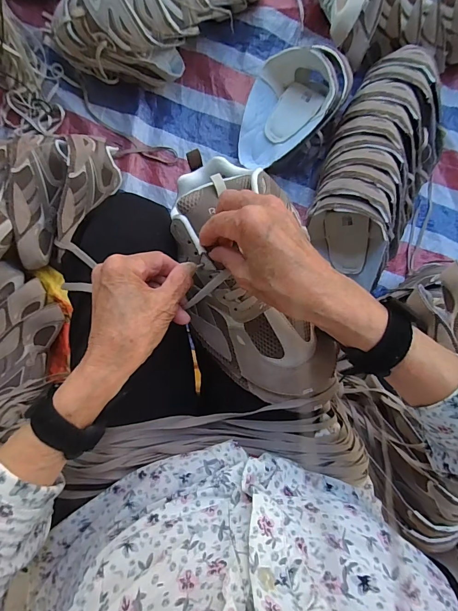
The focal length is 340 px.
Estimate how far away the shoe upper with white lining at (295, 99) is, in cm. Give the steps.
Endpoints: (334, 49), (241, 166)
Physical size ≈ 32.7 cm
Size in the image = √((334 − 241)² + (166 − 49)²) = 149 px
Depth = focal length × physical size ÷ size in the image = 340 × 32.7 ÷ 149 = 74.6 cm
